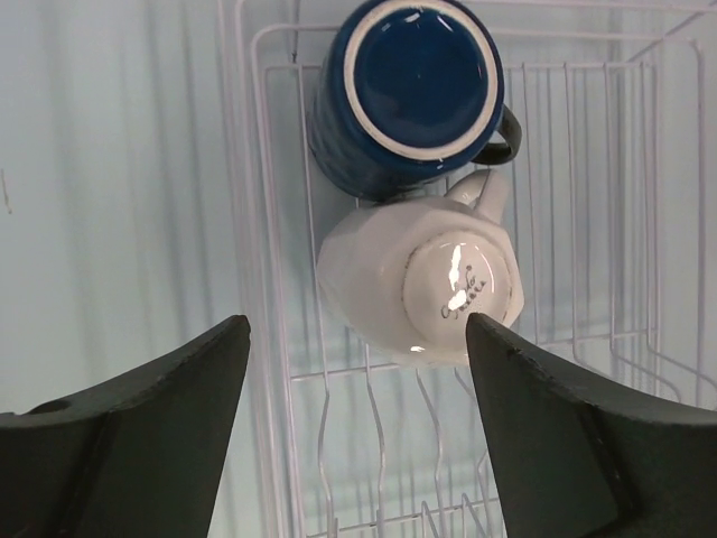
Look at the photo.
axial distance tip to the white mug at (404, 268): 0.023m
the rack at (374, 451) ahead of fingertips along the tool axis: 0.018m
end effector approach offset of the dark blue mug at (407, 109): 0.093m
left or right from the fingertips to the dark blue mug at (407, 109): right
the rack lateral side vs the fingertips: right
